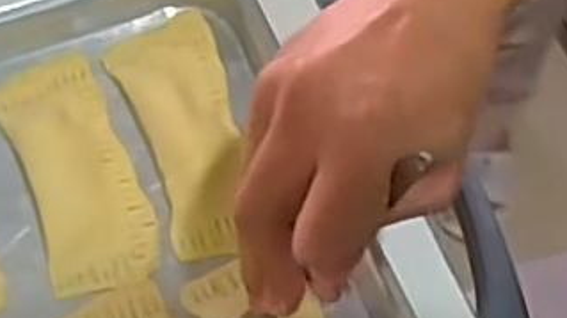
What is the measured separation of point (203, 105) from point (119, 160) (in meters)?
0.05

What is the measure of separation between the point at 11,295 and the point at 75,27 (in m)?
0.14

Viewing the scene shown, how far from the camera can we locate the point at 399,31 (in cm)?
34.7

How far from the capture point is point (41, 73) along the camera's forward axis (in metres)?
0.50

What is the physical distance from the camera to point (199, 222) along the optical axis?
1.524ft

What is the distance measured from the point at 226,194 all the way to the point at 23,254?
9.6 centimetres

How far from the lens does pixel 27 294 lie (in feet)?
1.49

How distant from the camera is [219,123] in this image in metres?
0.49

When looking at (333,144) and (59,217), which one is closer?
(333,144)

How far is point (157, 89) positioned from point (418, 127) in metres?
0.19

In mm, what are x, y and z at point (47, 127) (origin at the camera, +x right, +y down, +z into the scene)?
(-115, -16, 489)

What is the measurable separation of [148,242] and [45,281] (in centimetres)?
4.9

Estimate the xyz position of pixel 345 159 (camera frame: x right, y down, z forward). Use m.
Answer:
(0.020, 0.000, 0.327)

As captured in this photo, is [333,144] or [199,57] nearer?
[333,144]

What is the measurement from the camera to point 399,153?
0.33 meters

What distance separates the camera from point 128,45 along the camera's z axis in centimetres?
50.5

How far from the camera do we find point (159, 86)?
48.9 centimetres

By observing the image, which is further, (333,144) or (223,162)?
(223,162)

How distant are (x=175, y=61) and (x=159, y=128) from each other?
0.04m

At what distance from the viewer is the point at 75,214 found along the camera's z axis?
0.47m

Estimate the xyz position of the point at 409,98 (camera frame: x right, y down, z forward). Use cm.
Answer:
(4.2, -2.0, 33.6)
